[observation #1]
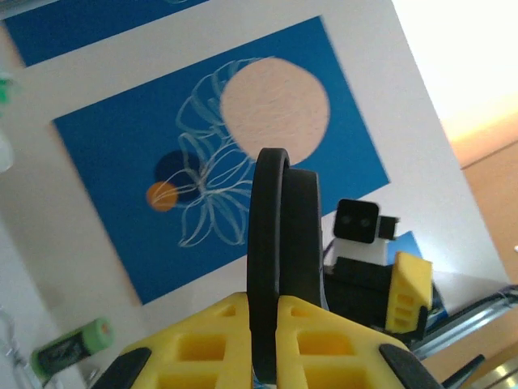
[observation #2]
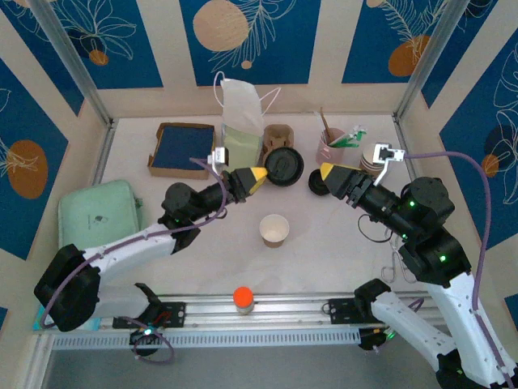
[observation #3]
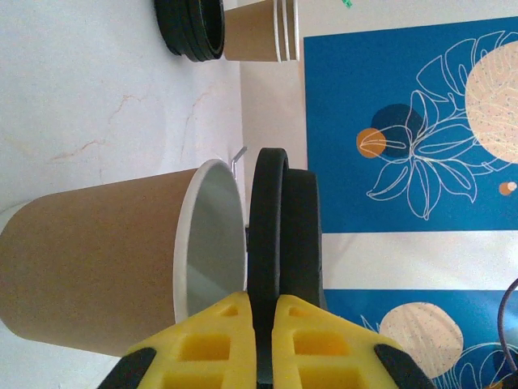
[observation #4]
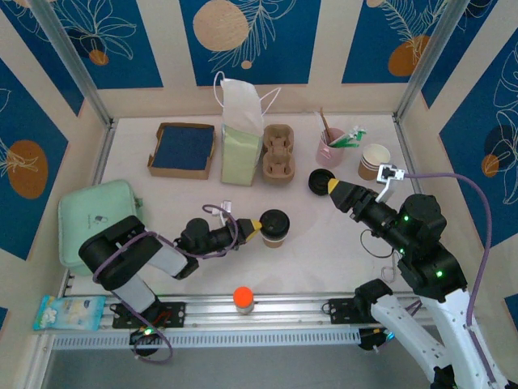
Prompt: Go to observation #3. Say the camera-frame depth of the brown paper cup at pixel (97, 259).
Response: 10.6 cm

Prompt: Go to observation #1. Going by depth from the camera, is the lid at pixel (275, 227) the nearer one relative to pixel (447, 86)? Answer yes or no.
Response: yes

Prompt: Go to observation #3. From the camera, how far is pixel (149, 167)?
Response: 25.9 cm

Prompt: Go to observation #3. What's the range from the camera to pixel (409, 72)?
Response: 64.2 cm

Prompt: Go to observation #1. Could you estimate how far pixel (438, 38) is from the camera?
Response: 87.1 cm

